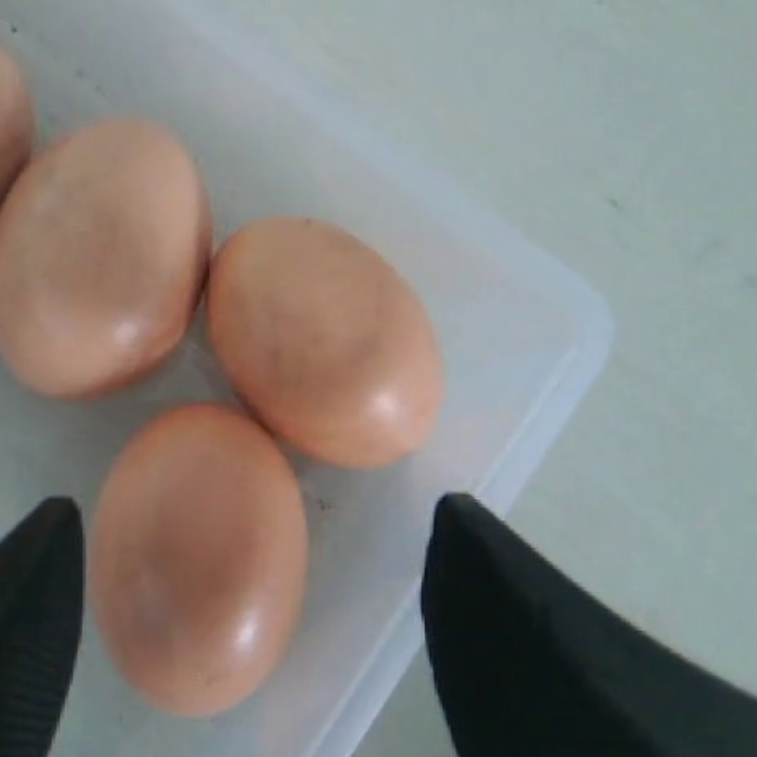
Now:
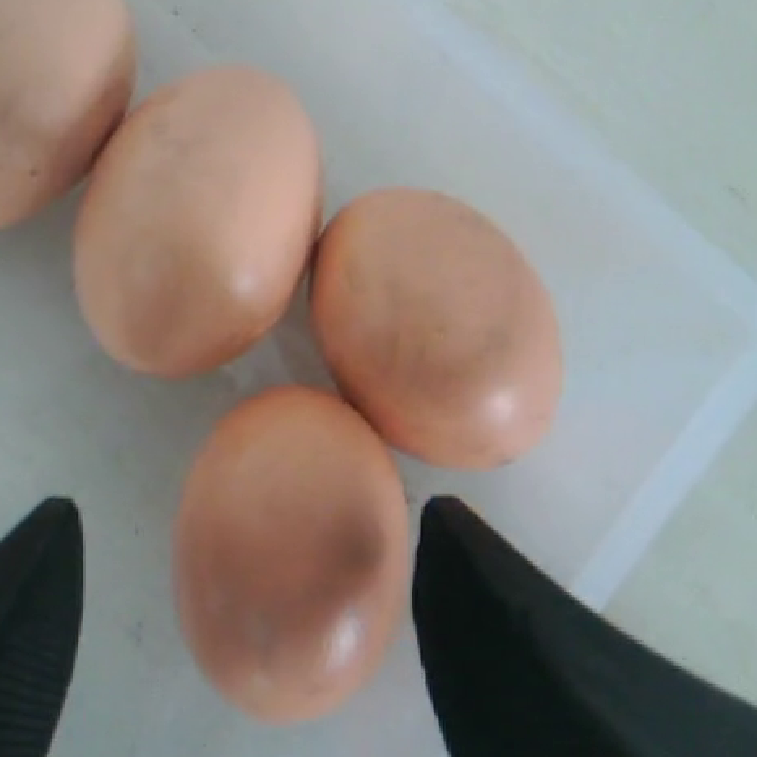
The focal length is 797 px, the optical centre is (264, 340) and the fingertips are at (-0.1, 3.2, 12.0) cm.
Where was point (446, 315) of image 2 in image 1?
[324, 329]
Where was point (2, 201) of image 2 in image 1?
out of view
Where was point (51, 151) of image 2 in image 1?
out of view
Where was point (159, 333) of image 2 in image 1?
[67, 362]
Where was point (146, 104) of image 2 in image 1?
[42, 155]
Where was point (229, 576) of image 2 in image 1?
[139, 578]
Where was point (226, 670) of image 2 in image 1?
[141, 665]
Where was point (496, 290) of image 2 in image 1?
[371, 304]
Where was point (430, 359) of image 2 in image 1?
[312, 369]
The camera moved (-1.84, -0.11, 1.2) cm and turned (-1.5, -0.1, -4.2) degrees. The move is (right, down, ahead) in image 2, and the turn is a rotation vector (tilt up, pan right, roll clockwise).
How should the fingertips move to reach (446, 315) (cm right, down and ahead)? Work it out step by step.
Match in image 1: (324, 329)
Lens distortion: small
Without the rotation = (324, 329) rotated by (1.5, 0.1, 4.2) degrees = (327, 313)
Disparity in x = 327 - 446 = -119 px
Pixels from centre = 327 - 264 = 63 px
Depth = (focal length · move right - pixels from centre · move ahead) / disparity = (797 · (-1.84) - 63 · 1.2) / (-119) = (-1466.48 - 75.6) / (-119) = -1542.08 / (-119) = 13.0 cm
Right of the camera = (x - centre x) · depth / focal length = (446 - 264) · 13.0 / 797 = 3.0 cm
Down from the camera = (y - centre y) · depth / focal length = (315 - 340) · 13.0 / 797 = -0.4 cm
From the fingertips = (right, down, depth) - fingertips = (3.0, -0.4, 13.0) - (-0.1, 3.2, 12.0) = (3.1, -3.6, 1.0) cm
Between the fingers? no
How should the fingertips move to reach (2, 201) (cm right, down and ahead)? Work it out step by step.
Match in image 1: out of view, so can't triangulate
Estimated depth ≈ 13.6 cm
Right of the camera = (x - centre x) · depth / focal length = (2 - 264) · 13.6 / 797 = -4.5 cm
Down from the camera = (y - centre y) · depth / focal length = (201 - 340) · 13.6 / 797 = -2.4 cm
From the fingertips = (right, down, depth) - fingertips = (-4.5, -2.4, 13.6) - (-0.1, 3.2, 12.0) = (-4.4, -5.6, 1.6) cm
Between the fingers? no
